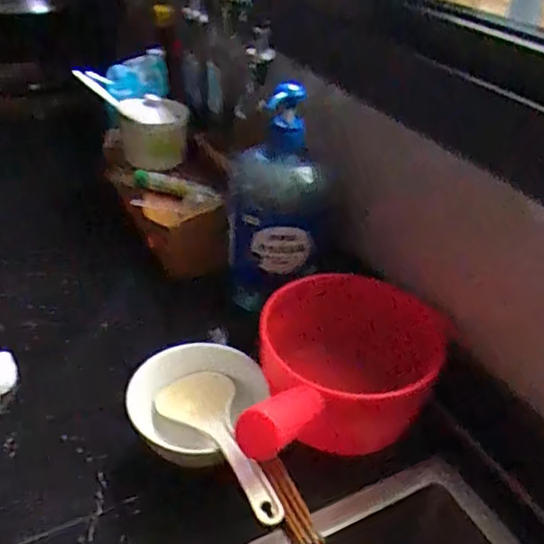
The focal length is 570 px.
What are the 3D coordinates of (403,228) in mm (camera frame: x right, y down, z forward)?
(155, -52, 677)

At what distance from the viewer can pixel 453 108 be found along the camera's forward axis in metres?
0.614

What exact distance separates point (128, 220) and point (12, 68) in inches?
31.46

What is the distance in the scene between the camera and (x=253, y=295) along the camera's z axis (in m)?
0.739

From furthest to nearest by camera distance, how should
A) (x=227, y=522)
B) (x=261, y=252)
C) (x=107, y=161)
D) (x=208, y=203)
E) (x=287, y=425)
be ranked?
(x=107, y=161), (x=208, y=203), (x=261, y=252), (x=227, y=522), (x=287, y=425)

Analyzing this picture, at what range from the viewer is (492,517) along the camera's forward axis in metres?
0.554

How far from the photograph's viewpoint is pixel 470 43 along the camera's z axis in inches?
23.08

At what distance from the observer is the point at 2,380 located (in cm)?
59.4

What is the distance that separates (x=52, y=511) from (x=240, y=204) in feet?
1.171

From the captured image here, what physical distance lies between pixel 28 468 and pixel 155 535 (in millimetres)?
137

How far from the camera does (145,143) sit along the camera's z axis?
35.42 inches

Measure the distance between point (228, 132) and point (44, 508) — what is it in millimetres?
510

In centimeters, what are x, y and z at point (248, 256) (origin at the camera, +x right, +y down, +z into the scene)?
(-2.9, -1.9, 70.0)

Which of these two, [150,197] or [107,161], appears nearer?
[150,197]

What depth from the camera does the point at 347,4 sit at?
654mm

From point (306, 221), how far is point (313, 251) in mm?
36

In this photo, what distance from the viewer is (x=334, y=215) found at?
0.660 metres

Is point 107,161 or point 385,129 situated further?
point 107,161

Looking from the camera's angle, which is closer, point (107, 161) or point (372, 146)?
point (372, 146)

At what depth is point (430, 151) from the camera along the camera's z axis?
635 millimetres

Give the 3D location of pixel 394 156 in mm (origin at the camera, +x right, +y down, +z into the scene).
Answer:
(135, -128, 635)

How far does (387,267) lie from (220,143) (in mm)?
298

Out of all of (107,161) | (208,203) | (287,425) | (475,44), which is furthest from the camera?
(107,161)
